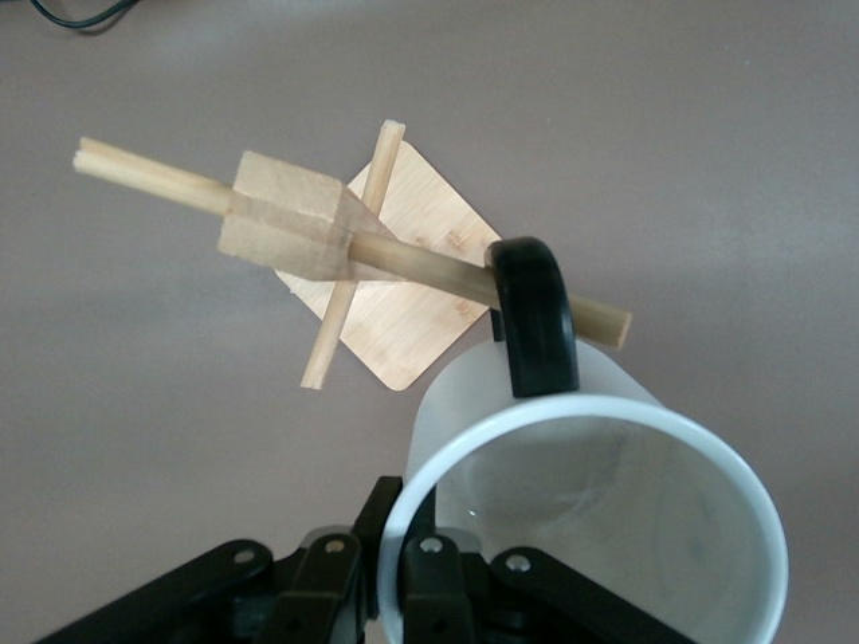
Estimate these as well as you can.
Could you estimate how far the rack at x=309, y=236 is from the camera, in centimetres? Maybe 13.2 centimetres.
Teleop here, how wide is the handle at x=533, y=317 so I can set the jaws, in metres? Best guess: 0.016 metres.
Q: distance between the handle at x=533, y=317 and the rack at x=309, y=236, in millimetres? About 60 millimetres.
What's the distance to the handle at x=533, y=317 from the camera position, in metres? Roughly 0.121 metres from the viewpoint.
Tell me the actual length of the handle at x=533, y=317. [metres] I'd put the handle at x=533, y=317 at 0.039 metres.
